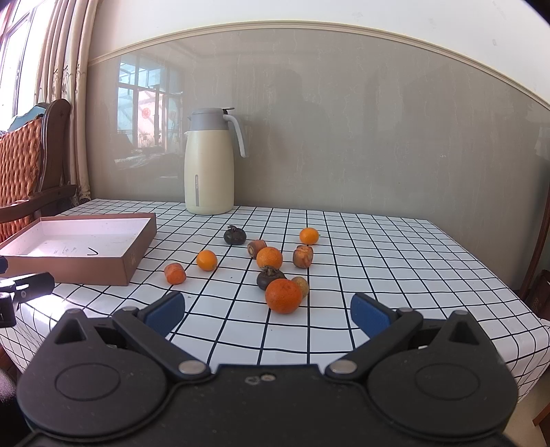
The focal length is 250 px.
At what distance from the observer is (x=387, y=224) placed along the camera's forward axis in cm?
61.8

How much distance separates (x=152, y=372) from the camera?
51 millimetres

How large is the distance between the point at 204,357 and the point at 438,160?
77.9cm

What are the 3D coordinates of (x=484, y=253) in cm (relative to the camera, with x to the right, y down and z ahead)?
(78.2, 7.1, 68.7)

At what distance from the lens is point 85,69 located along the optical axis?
62.1 centimetres

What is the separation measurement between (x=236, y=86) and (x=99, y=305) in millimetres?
648

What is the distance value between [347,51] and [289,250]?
1.916 ft

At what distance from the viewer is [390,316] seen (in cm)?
9.0

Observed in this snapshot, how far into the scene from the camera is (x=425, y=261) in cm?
42.3

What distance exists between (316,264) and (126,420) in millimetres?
396

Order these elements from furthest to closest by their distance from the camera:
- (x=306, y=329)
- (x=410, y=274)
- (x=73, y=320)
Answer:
(x=410, y=274) > (x=306, y=329) > (x=73, y=320)

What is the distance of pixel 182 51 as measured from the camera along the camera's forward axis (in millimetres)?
619

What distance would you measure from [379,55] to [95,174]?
104.5 centimetres

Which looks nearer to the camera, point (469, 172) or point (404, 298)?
point (404, 298)

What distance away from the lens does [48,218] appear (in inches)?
17.61

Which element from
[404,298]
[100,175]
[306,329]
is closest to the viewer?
[306,329]

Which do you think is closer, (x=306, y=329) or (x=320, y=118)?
(x=306, y=329)

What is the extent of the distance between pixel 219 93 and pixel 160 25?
1.258 ft

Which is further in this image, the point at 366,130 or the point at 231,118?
the point at 366,130

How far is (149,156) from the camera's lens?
2.457 feet

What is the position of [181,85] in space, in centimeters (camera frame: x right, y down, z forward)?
(-26.8, -45.4, 66.0)

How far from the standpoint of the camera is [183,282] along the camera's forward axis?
1.143 feet

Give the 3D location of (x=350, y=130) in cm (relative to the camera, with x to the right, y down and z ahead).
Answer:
(22.6, -28.5, 64.6)
